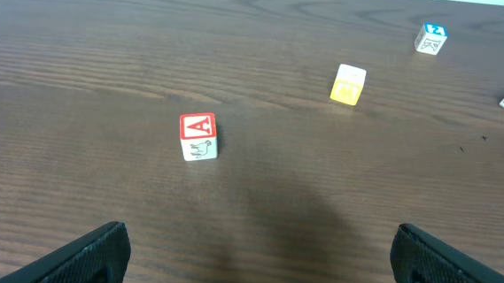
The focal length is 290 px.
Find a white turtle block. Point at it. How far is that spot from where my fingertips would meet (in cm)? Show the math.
Where the fingertips would meet: at (255, 238), depth ≈ 9.5 cm
White turtle block: at (431, 37), depth ≈ 39.8 cm
Forward = object depth - fingertip depth = 39.8 - 9.5 = 30.3 cm
Right of the fingertips ≈ 24.4 cm
Down from the fingertips ≈ -17.2 cm
Total distance = sqrt(forward^2 + right^2 + down^2) = sqrt(30.3^2 + 24.4^2 + (-17.2)^2) = 42.5 cm
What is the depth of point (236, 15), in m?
0.44
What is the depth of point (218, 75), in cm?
34.3
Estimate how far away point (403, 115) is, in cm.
32.3
